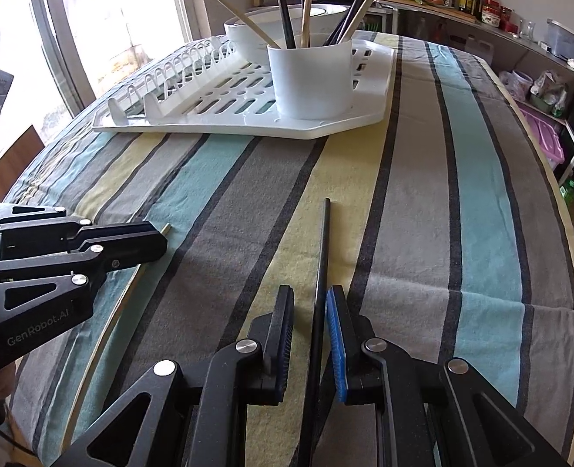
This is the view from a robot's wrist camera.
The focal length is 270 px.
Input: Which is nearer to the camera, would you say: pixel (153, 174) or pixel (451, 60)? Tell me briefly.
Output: Going with pixel (153, 174).
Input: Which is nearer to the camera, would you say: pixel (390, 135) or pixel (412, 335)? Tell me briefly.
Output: Going with pixel (412, 335).
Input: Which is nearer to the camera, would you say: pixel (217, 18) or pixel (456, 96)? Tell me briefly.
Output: Going with pixel (456, 96).
